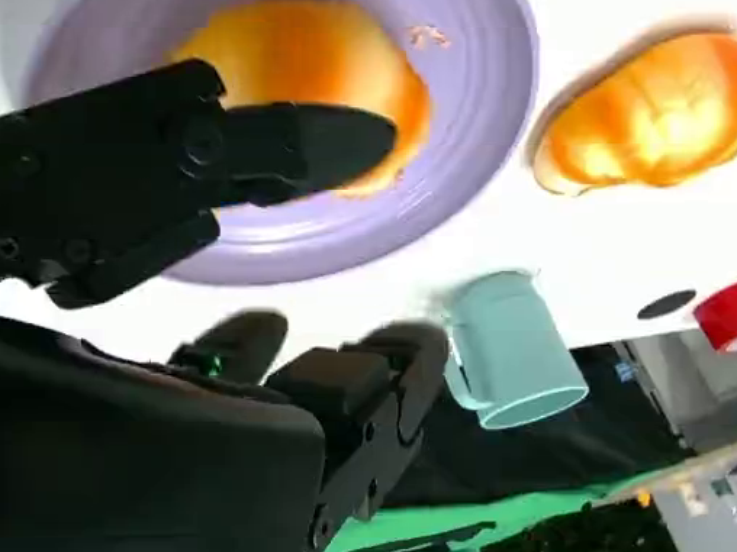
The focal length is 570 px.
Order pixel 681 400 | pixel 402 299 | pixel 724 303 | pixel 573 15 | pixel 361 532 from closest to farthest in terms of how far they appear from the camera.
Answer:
pixel 573 15 → pixel 402 299 → pixel 724 303 → pixel 361 532 → pixel 681 400

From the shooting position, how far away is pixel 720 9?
25.5 cm

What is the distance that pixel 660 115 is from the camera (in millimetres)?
256

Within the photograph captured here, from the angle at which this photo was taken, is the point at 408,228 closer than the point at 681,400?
Yes

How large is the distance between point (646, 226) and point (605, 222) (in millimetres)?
42

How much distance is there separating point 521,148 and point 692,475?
6.628ft

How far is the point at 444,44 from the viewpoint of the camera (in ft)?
0.732

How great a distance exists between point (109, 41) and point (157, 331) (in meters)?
0.214

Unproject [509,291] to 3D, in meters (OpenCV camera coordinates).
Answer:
(0.102, 0.012, 0.417)

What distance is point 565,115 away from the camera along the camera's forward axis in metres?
0.276

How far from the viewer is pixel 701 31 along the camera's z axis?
264mm

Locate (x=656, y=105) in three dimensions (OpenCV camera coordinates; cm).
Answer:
(12.5, -7.5, 25.5)

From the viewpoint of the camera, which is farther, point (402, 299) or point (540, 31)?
point (402, 299)

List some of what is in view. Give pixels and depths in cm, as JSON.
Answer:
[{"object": "plate", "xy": [488, 78], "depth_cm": 23.6}, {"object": "bread", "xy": [656, 109], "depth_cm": 25.5}]

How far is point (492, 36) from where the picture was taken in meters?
0.216

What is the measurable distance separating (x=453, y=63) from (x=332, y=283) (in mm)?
176

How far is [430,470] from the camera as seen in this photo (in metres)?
0.804

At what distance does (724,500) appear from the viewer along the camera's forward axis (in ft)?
6.683
